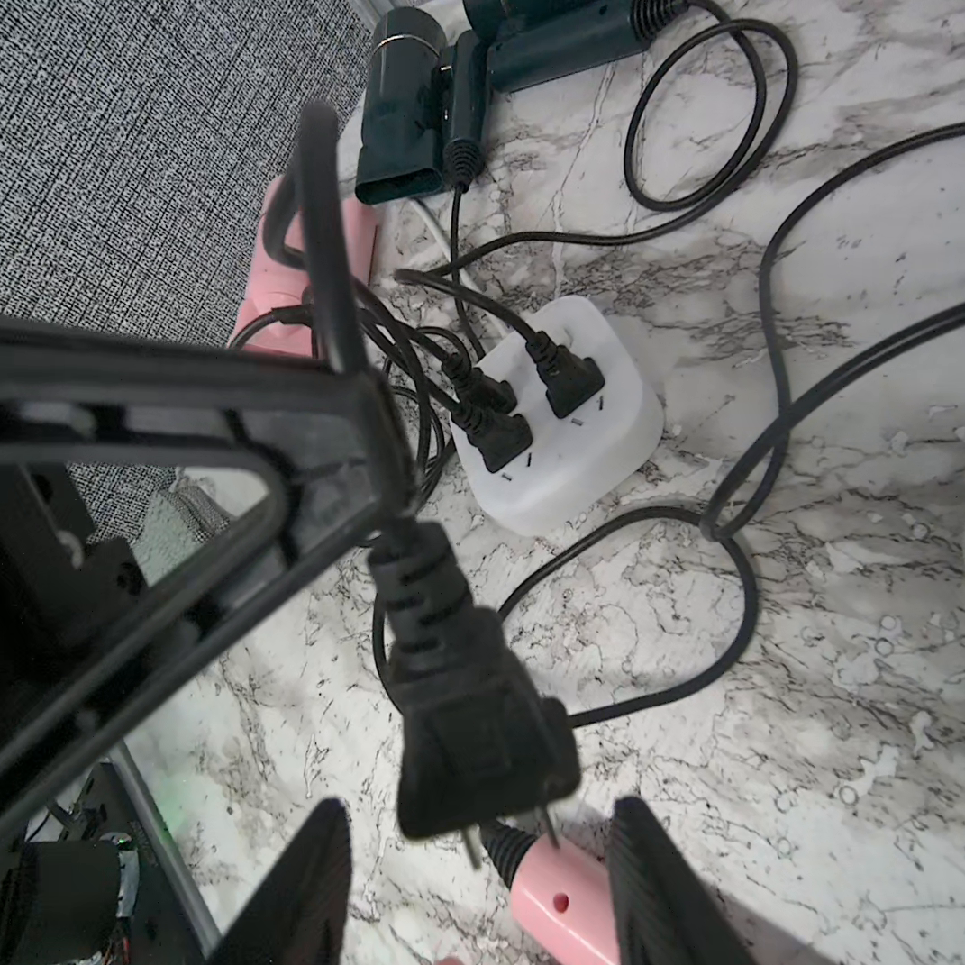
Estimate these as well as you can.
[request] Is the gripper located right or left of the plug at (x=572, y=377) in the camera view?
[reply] left
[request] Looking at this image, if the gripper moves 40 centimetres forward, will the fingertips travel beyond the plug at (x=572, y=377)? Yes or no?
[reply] yes
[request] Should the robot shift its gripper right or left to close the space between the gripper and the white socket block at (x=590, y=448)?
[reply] right
